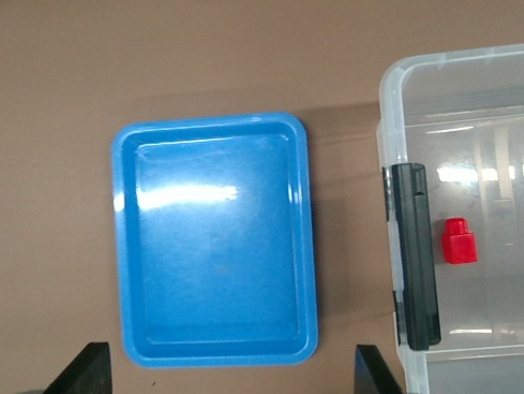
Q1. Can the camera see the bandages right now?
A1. No.

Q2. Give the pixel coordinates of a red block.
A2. <460, 241>

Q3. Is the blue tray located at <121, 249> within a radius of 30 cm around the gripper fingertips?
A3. No.

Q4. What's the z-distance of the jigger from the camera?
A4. No jigger in view.

